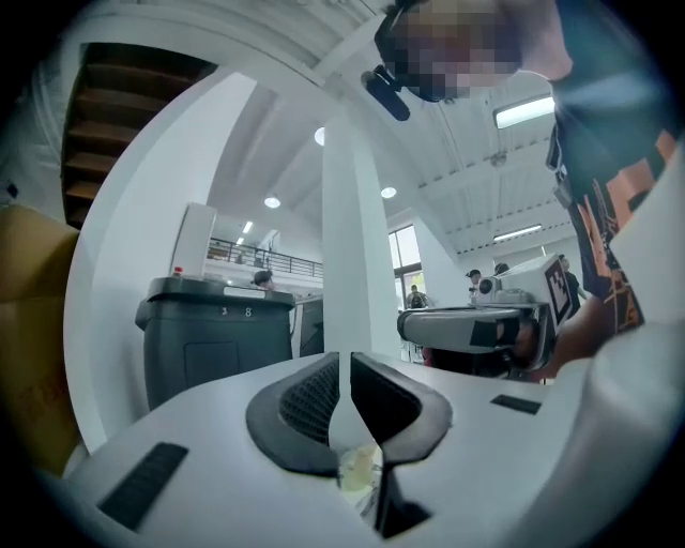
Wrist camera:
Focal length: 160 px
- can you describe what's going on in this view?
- it's a fisheye view inside a bright, white-walled building with a high ceiling and a railing further back. a black gripper is in the foreground, with a large dark bin on the left and a person leaning in close on the right. a few other people are visible in the background.
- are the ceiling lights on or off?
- the ceiling lights are on.
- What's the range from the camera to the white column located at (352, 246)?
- 25.4 inches
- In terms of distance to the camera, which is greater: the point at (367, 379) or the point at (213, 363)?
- the point at (213, 363)
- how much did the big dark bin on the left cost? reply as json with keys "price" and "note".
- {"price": null, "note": "can't tell the bin's price from a photo"}
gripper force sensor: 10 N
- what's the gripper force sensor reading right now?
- it reads 10 N
